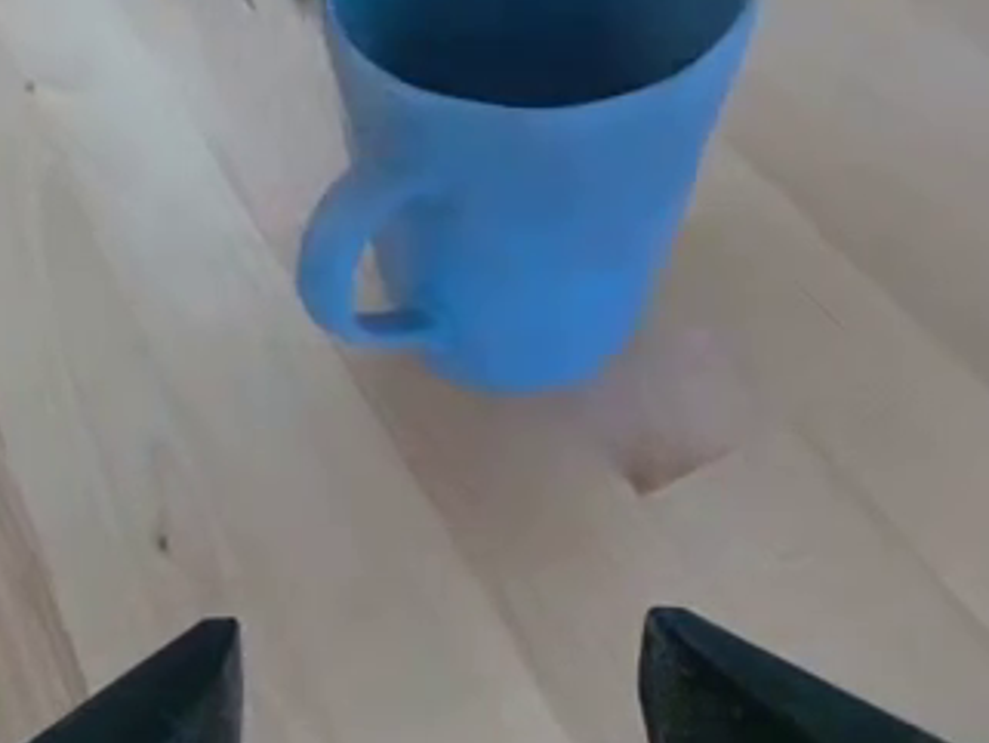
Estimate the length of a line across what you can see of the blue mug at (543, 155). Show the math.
Real size: about 7.4 cm
Edges: (345, 137), (695, 170)
Apparent size = sqrt((695 - 345)^2 + (170 - 137)^2) = 352 px
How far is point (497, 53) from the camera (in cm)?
24.2
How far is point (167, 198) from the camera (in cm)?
32.3
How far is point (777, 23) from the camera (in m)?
0.34
